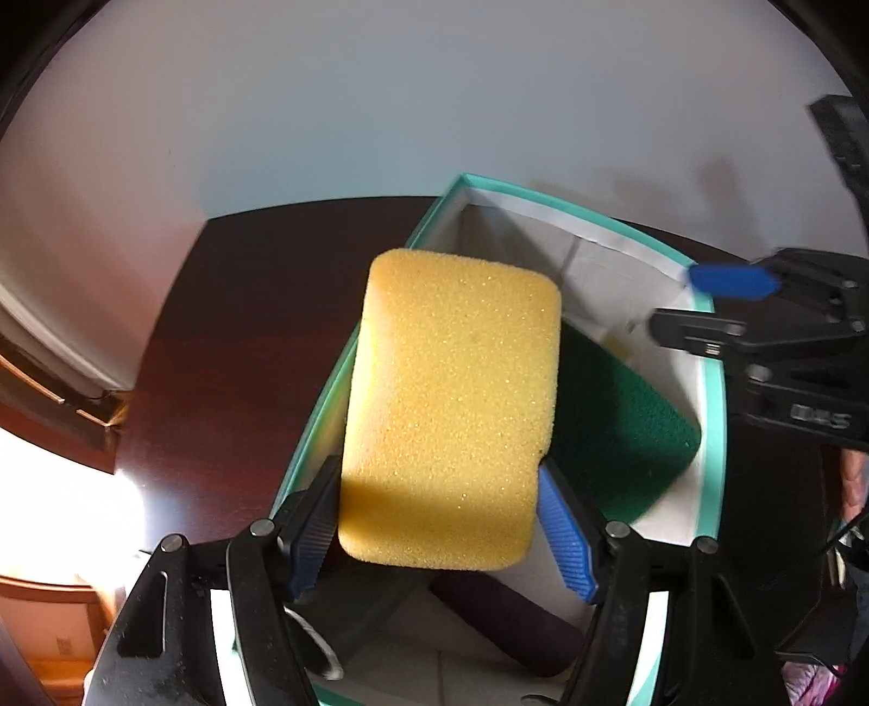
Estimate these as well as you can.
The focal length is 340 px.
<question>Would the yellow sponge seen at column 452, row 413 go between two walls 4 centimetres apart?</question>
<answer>No.</answer>
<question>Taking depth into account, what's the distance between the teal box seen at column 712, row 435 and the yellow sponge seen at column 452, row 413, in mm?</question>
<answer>Just about 137 millimetres.</answer>
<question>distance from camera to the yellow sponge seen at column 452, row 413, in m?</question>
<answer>The camera is 0.109 metres from the yellow sponge seen at column 452, row 413.</answer>
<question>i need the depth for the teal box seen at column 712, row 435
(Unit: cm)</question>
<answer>About 12.5 centimetres.</answer>
